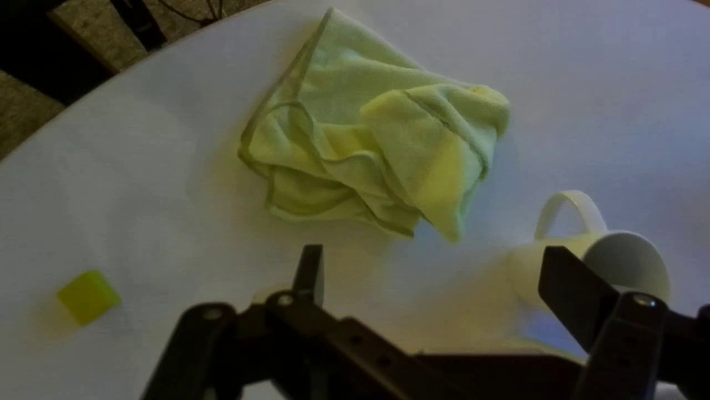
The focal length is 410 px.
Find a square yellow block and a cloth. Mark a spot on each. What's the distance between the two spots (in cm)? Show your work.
Square yellow block: pixel (87, 296), depth ≈ 32.4 cm
Cloth: pixel (370, 134), depth ≈ 34.1 cm
Offset across the image ≈ 26.1 cm
Depth offset = 34.1 - 32.4 = 1.7 cm
Total distance = √(offset across the image² + depth offset²) = √(26.1² + 1.7²) = 26.2 cm
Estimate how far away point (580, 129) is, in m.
0.413
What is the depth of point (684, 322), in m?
0.113
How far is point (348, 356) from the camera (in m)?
0.085
